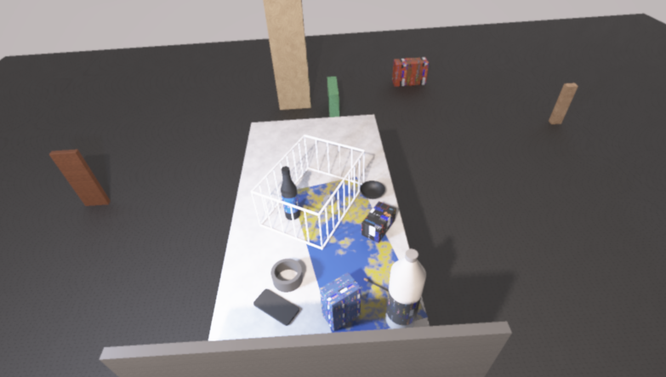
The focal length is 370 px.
distance the box located at (378, 221) to the point at (65, 322) ... 2.0m
range to the bottle located at (289, 195) ... 1.3m
farther from lens, the box located at (378, 221) or the point at (546, 239) ... The point at (546, 239)
est. distance the point at (408, 314) to the bottle located at (289, 195) ... 0.6m
camera distance difference the point at (365, 185) vs the point at (408, 314) ... 0.5m
real distance the point at (505, 277) to the point at (546, 239) ... 0.5m
